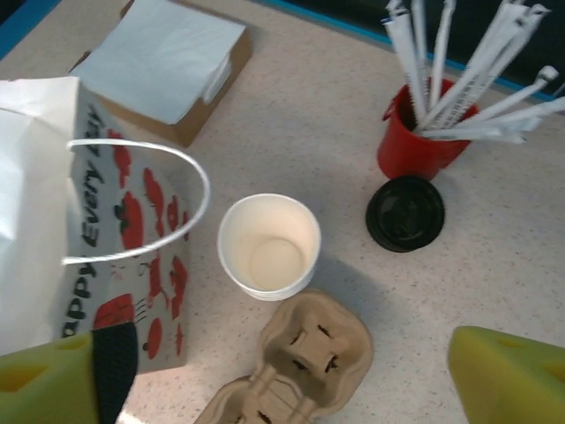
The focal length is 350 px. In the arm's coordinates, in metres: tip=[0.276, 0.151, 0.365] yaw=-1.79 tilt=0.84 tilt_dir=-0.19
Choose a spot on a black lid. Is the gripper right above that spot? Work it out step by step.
Black lid: pixel (406, 214)
Spot straight below the gripper: (297, 349)
Offset right in the picture ≈ 0.137 m
Offset up in the picture ≈ 0.156 m
Picture right, in the arm's axes = (cos(yaw), sin(yaw)) = (cos(-1.79), sin(-1.79)) = (-0.217, -0.976)
Picture up, in the arm's axes = (-sin(yaw), cos(yaw)) = (0.976, -0.217)
Move = offset right · picture right + offset up · picture up = 0.137 · (-0.217, -0.976) + 0.156 · (0.976, -0.217) = (0.123, -0.168) m
Target = tip + move = (0.276, 0.151) + (0.123, -0.168) = (0.399, -0.017) m
Distance to move = √(0.123² + (-0.168)²) = 0.208 m
Lined up (within 0.02 m)? 0.208 ≥ 0.02, so no
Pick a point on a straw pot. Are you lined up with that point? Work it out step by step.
Straw pot: pixel (415, 146)
Spot straight below the gripper: (297, 349)
Offset right in the picture ≈ 0.144 m
Offset up in the picture ≈ 0.224 m
Picture right, in the arm's axes = (cos(yaw), sin(yaw)) = (cos(-1.79), sin(-1.79)) = (-0.217, -0.976)
Picture up, in the arm's axes = (-sin(yaw), cos(yaw)) = (0.976, -0.217)
Move = offset right · picture right + offset up · picture up = 0.144 · (-0.217, -0.976) + 0.224 · (0.976, -0.217) = (0.187, -0.189) m
Target = tip + move = (0.276, 0.151) + (0.187, -0.189) = (0.463, -0.038) m
Distance to move = √(0.187² + (-0.189)²) = 0.266 m
Lined up (within 0.02 m)? 0.266 ≥ 0.02, so no
